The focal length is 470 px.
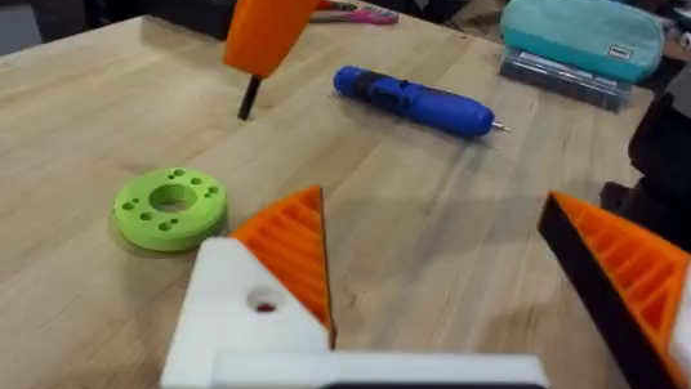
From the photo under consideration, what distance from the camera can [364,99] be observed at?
1.988 feet

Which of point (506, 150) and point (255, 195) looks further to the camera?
point (506, 150)

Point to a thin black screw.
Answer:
(249, 97)

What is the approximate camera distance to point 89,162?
428mm

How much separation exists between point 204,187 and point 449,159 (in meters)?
0.283

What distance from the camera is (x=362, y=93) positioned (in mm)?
599

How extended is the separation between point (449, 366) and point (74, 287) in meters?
0.306

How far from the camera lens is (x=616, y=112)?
0.730 meters

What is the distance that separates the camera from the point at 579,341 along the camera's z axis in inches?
14.46

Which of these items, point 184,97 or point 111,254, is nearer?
point 111,254

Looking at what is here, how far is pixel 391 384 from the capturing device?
0.100 meters

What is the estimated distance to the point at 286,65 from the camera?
2.189 ft

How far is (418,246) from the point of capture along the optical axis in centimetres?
41.9

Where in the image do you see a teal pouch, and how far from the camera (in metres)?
(583, 30), 0.738 metres

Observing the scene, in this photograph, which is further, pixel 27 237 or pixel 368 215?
pixel 368 215

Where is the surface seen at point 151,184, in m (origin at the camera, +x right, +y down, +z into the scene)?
(-0.163, -0.008, 0.389)

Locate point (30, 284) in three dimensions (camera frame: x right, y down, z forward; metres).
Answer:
(-0.219, 0.062, 0.319)

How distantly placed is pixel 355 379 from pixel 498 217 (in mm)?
403

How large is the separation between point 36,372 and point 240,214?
7.34 inches
